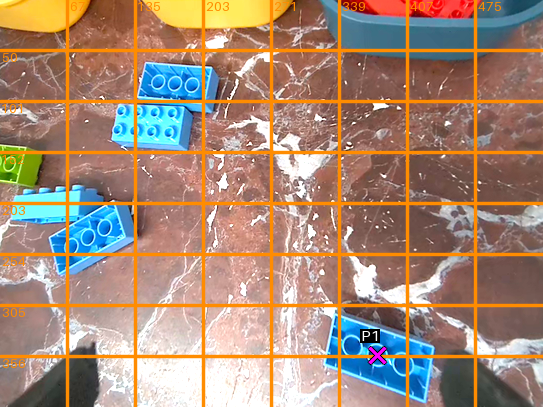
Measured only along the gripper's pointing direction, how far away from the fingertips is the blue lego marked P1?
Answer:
Approx. 9.3 centimetres
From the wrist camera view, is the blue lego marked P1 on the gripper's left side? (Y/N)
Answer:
N
